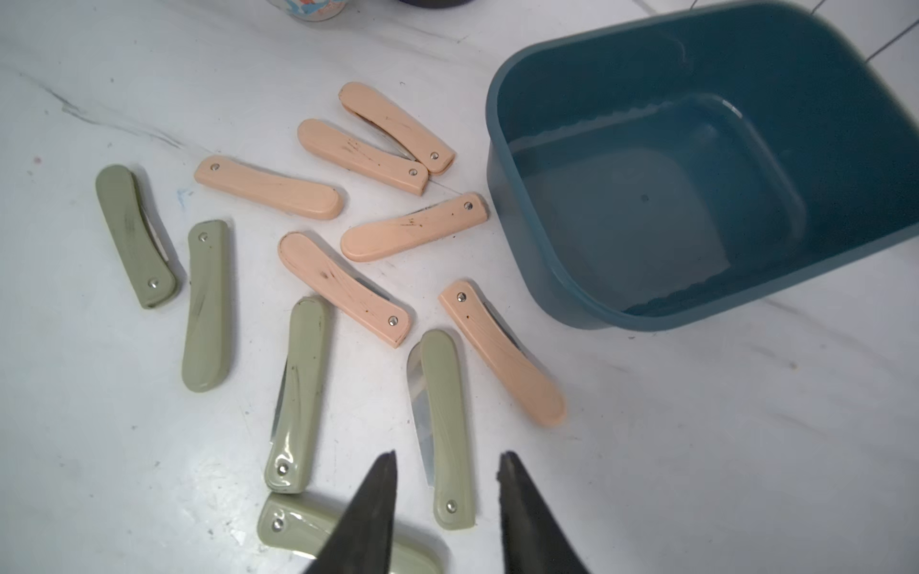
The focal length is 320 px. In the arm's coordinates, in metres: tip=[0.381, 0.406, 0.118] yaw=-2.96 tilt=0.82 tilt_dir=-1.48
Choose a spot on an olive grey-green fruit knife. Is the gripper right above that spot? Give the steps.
Olive grey-green fruit knife: pixel (288, 467)
Where the gripper would land: (433, 443)
Offset right in the image ≈ -0.076 m
Offset up in the image ≈ -0.010 m
Image right, in the arm's axes = (cos(yaw), sin(yaw)) = (cos(-2.96), sin(-2.96)) = (-0.984, -0.181)
Image up, in the arm's axes = (-sin(yaw), cos(yaw)) = (0.181, -0.984)
Move = offset right × image right + offset up × image up = -0.076 × (-0.984, -0.181) + (-0.010) × (0.181, -0.984) = (0.073, 0.024) m
New position = tip + move = (0.381, 0.406) + (0.073, 0.024) = (0.454, 0.430) m
Distance to move = √(0.073² + 0.024²) = 0.077 m
Lined up (within 0.02 m)? 0.077 ≥ 0.02, so no
